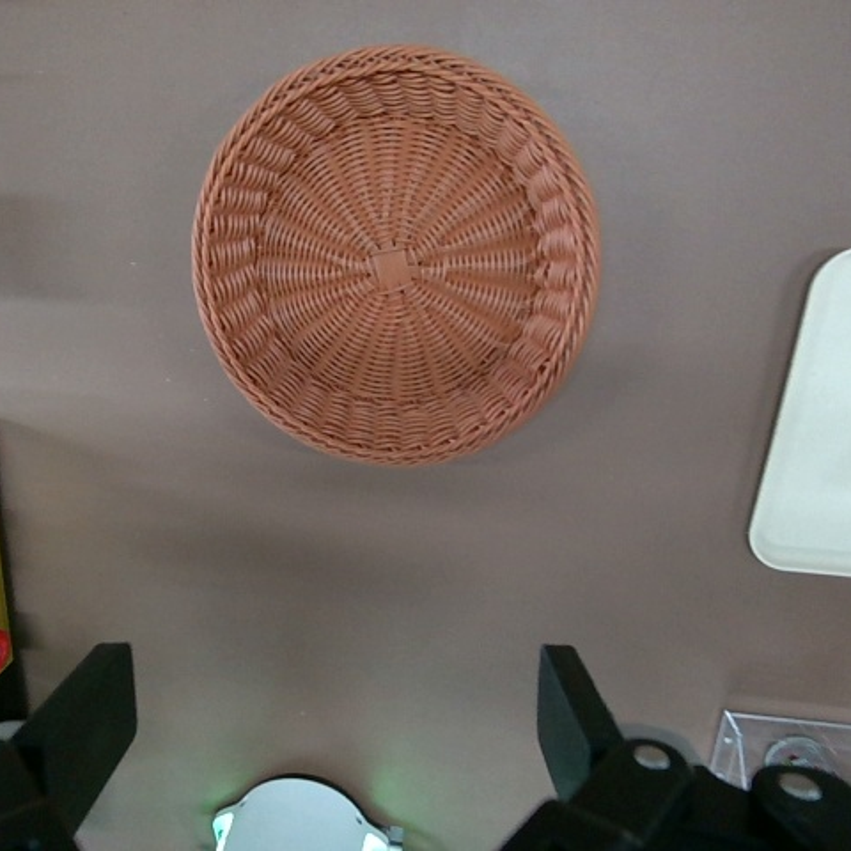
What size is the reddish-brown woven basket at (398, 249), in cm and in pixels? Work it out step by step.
Real size ≈ 28.8 cm
Edges: (396, 46), (396, 463)
Size in pixels = 463 − 46 = 417 px
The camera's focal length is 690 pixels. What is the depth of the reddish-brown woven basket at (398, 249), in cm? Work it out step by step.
Distance from the camera = focal length × real size / size in pixels = 690 × 28.8 / 417 = 47.7 cm
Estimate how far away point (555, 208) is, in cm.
48.0
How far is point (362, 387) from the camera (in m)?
0.562
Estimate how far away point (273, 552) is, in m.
0.635
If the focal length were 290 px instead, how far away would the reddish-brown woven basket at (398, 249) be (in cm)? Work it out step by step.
Distance from the camera = focal length × real size / size in pixels = 290 × 28.8 / 417 = 20.0 cm
